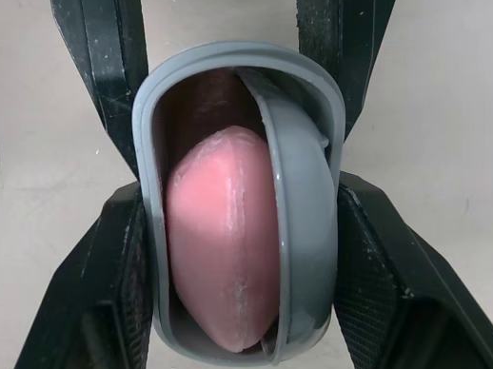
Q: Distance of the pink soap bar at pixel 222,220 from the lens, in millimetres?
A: Approx. 62 millimetres.
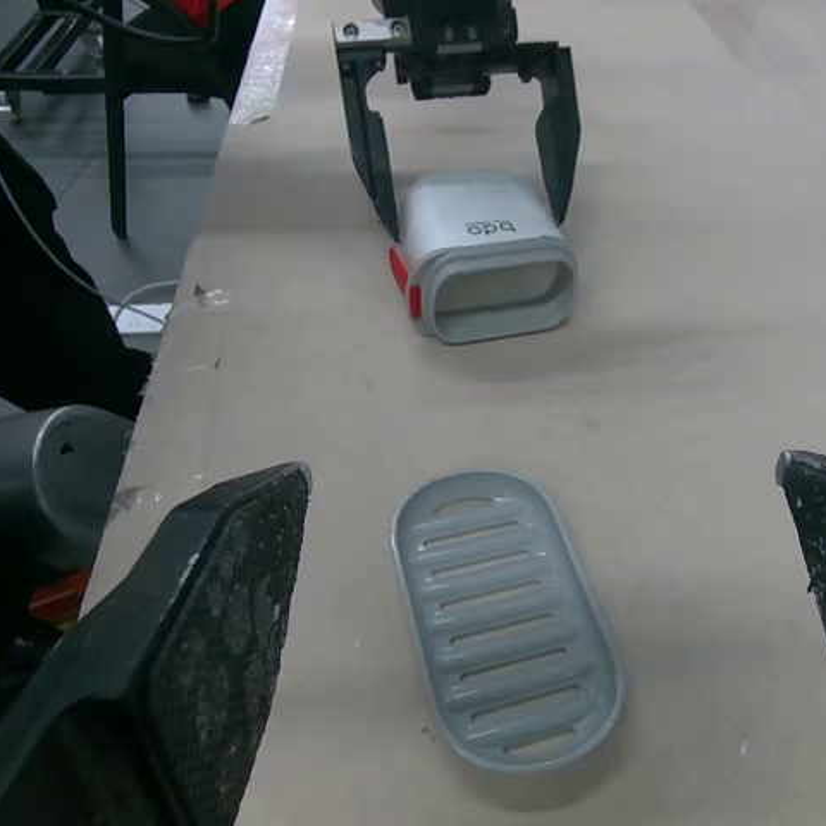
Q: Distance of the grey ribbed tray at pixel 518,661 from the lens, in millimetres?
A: Approx. 202 millimetres.
